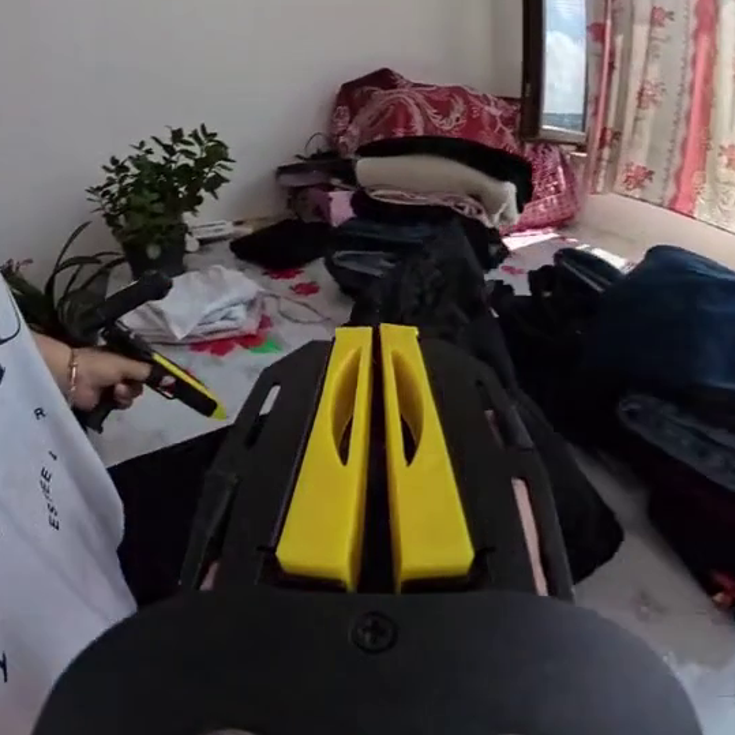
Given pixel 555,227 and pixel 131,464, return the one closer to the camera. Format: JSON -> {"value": "pixel 131,464"}
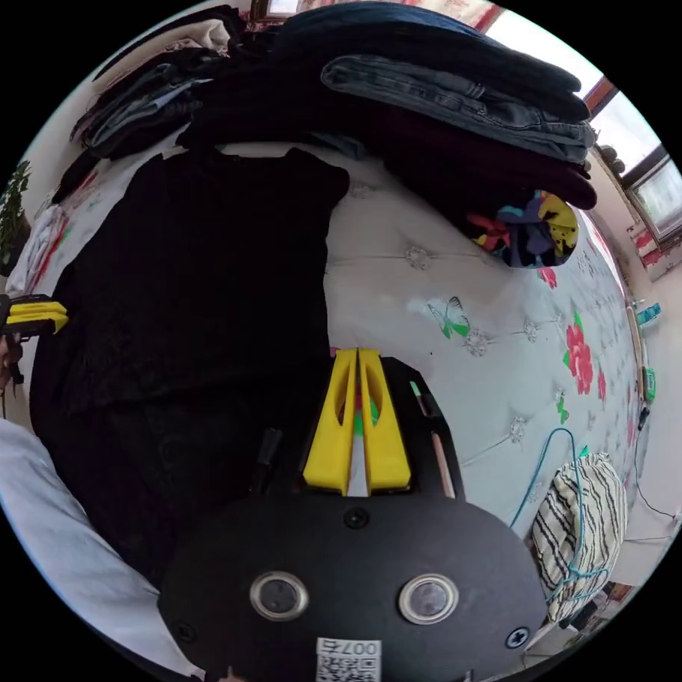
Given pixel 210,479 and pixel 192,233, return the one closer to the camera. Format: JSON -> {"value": "pixel 210,479"}
